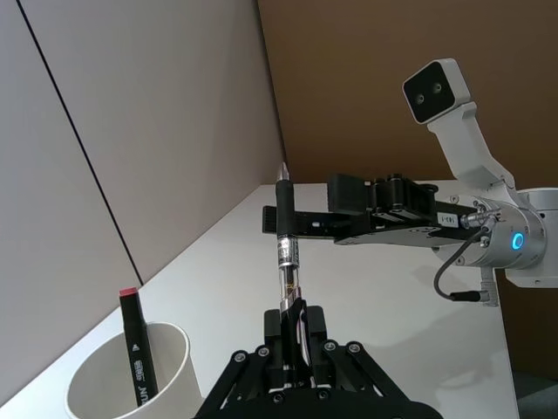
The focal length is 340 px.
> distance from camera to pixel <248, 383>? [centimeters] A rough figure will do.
Close to 15 cm.
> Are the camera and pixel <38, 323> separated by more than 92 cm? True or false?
false
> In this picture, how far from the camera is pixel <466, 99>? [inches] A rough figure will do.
Close to 11 in.
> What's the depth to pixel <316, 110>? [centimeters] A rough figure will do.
Depth: 84 cm.
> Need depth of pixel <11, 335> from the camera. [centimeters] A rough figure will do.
Estimated at 39 cm.
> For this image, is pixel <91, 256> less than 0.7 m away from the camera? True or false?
true
